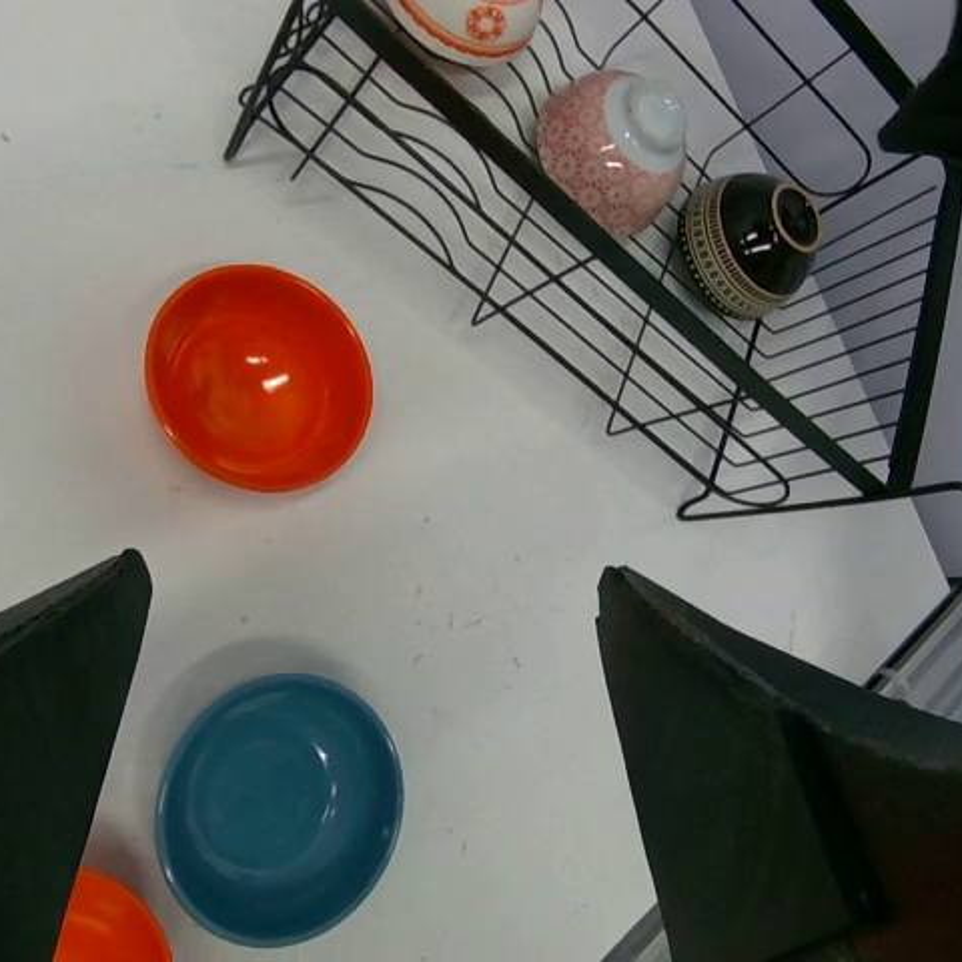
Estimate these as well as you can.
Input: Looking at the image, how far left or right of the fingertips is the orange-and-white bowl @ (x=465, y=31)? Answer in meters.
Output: 0.039 meters to the right.
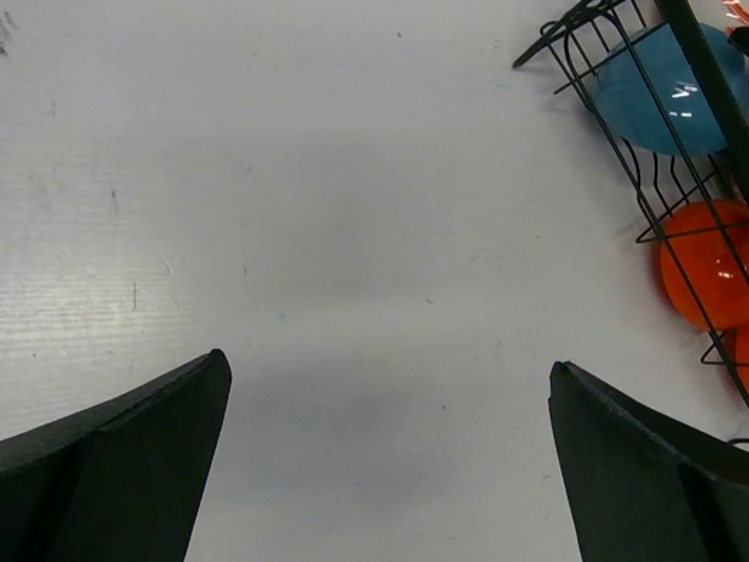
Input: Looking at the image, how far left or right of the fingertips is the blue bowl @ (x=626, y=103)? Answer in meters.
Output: 0.162 meters to the right.
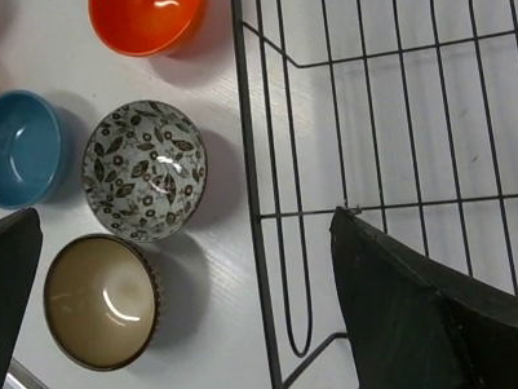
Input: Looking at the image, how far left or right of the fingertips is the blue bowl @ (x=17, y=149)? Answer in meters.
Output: 0.190 meters to the left.
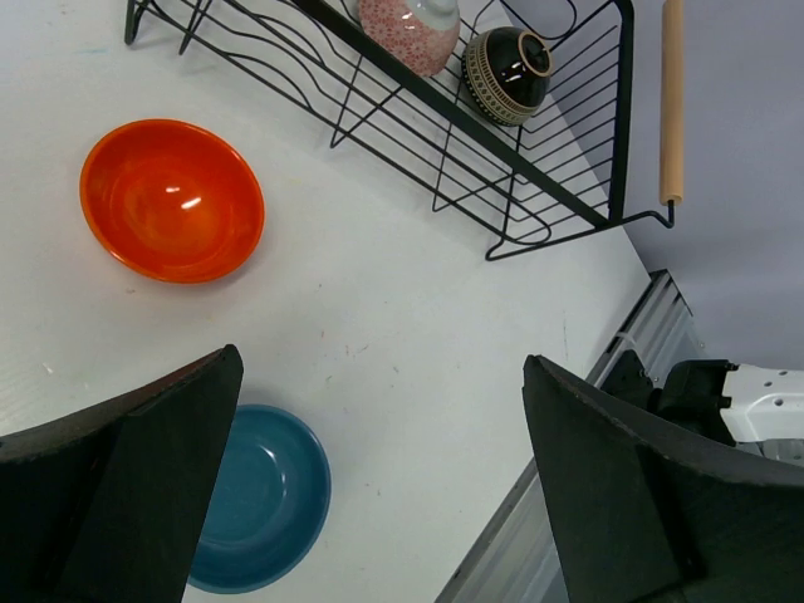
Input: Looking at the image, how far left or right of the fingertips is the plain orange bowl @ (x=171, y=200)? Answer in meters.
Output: 0.157 meters to the left.
